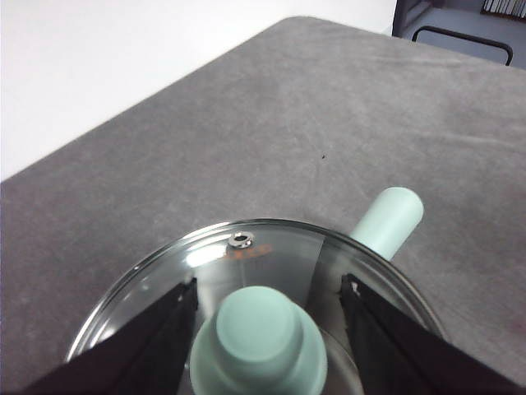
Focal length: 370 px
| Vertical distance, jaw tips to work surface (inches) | 7.6 |
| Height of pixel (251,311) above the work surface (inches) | 7.4 |
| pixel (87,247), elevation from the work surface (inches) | 0.0 |
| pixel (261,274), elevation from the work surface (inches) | 4.8 |
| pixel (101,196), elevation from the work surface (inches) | 0.0 |
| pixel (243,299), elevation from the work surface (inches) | 7.3 |
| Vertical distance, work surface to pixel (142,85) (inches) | 0.8 |
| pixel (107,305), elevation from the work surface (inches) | 5.7 |
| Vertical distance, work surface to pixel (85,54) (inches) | 3.6 |
